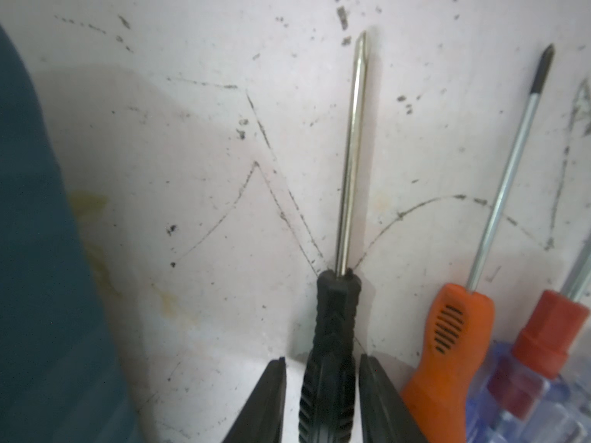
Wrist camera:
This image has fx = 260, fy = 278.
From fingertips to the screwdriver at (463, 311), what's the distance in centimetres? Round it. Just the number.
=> 5
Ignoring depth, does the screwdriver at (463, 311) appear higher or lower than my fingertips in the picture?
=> higher
